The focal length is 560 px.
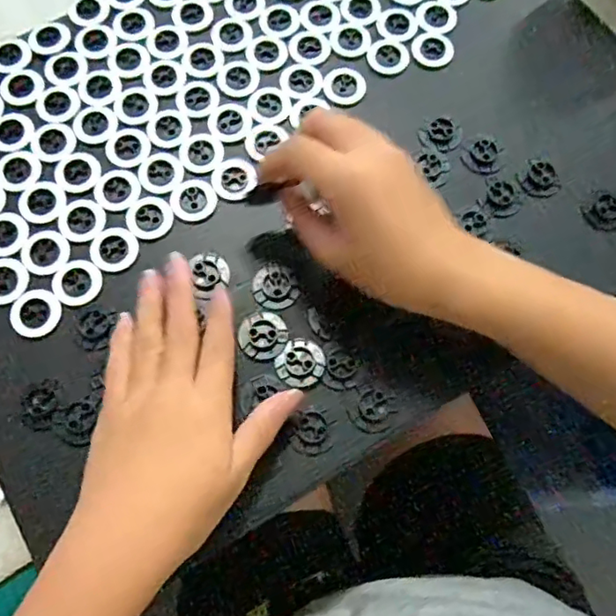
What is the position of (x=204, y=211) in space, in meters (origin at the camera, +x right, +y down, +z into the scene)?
(-0.064, -0.060, 0.346)

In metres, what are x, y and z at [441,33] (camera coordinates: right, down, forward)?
(0.091, -0.189, 0.395)

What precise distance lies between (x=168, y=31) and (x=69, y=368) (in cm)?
24.0

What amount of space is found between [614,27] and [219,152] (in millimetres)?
294

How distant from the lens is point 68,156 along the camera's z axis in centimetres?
35.2

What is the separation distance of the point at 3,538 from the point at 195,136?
10.14 inches

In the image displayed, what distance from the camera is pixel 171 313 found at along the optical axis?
0.302 meters

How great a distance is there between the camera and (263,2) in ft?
1.306

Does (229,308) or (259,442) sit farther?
(229,308)

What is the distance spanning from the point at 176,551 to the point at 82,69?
12.19 inches

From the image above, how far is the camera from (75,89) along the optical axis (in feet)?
1.204

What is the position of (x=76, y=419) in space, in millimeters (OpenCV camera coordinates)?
(-125, 60, 298)

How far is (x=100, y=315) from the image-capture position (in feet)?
1.040

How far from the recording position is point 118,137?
357 millimetres

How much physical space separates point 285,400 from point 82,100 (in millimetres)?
241

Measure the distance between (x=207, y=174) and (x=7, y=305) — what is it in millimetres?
142

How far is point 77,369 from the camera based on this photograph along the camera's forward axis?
0.306m

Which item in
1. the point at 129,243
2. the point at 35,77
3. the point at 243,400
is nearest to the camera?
the point at 243,400

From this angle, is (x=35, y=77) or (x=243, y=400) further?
(x=35, y=77)

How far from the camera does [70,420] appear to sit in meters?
0.297

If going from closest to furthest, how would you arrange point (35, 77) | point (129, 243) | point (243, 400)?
point (243, 400) → point (129, 243) → point (35, 77)

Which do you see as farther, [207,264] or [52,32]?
[52,32]

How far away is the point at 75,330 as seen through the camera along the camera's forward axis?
31.4 centimetres
